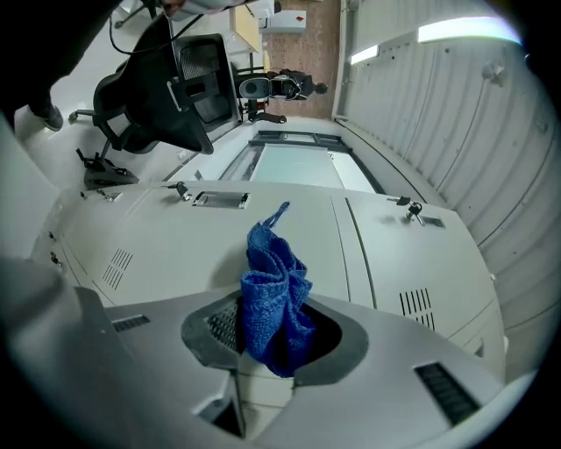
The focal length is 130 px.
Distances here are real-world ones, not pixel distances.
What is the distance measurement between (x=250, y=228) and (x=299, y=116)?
426.3 cm

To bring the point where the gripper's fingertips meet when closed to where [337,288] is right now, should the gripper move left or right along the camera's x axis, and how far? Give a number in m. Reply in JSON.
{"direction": "right", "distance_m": 0.072}

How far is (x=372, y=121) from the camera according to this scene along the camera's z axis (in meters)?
1.866

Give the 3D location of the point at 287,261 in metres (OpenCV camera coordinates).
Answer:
(0.009, 0.040, 0.128)

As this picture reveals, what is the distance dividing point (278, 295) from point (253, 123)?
340.4 cm

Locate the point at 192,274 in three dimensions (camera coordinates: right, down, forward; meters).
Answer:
(-0.104, 0.064, 0.138)

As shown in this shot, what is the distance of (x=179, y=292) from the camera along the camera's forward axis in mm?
122

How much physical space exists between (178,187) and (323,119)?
4303 millimetres

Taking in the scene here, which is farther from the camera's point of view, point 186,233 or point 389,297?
point 186,233

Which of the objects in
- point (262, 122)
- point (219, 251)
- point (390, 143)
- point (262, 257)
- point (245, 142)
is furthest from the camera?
point (262, 122)

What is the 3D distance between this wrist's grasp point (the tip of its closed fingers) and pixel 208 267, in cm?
8.8

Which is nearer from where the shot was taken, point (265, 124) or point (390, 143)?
point (390, 143)

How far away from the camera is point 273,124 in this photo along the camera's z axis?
9.216 feet

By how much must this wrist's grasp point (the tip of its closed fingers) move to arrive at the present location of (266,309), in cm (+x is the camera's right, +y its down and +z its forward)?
(0.1, -0.5, -4.2)

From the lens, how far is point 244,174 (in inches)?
81.98

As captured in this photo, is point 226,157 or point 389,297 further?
point 226,157

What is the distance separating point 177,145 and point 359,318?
2.375 ft

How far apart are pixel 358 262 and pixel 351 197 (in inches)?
5.27

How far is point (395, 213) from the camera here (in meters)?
0.209

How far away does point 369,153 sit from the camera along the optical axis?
1.787 m

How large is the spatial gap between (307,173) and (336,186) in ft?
1.458

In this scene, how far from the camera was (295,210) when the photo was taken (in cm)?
20.9

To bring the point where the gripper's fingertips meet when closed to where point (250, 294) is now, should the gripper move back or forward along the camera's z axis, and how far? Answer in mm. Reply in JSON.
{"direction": "back", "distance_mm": 41}

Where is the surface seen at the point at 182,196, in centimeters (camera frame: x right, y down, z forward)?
(-19.3, -4.9, 23.1)

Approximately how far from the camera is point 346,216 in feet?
0.662

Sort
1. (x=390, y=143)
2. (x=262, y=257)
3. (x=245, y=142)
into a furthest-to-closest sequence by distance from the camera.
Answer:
(x=245, y=142), (x=390, y=143), (x=262, y=257)

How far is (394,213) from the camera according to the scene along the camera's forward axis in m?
0.209
